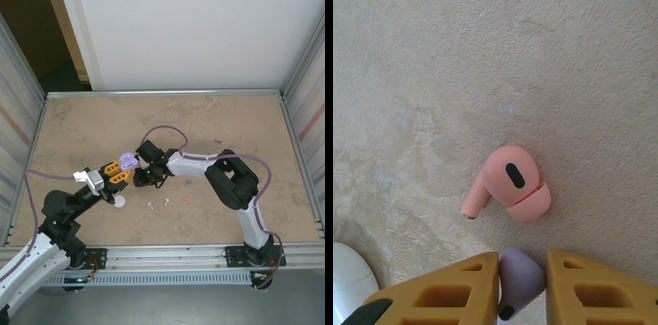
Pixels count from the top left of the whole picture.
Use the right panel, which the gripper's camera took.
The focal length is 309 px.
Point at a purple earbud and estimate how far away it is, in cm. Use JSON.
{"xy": [521, 275], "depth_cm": 8.8}
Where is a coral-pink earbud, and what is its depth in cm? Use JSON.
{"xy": [512, 182], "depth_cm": 8.1}
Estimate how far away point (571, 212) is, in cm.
8.8
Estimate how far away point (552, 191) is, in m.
0.09
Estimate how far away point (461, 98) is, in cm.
10.1
